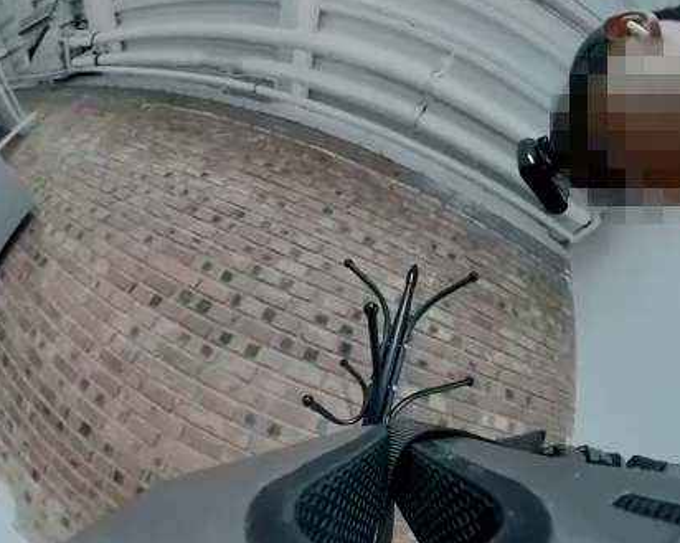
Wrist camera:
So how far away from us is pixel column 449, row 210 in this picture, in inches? Somewhere near 44.4 inches.
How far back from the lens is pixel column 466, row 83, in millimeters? About 1051 millimeters from the camera.
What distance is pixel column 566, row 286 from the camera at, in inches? It's roughly 40.5 inches from the lens.
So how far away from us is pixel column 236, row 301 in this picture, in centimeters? Estimated at 77.0 centimeters.
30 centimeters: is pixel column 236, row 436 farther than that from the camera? yes
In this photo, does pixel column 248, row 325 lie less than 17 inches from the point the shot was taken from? no
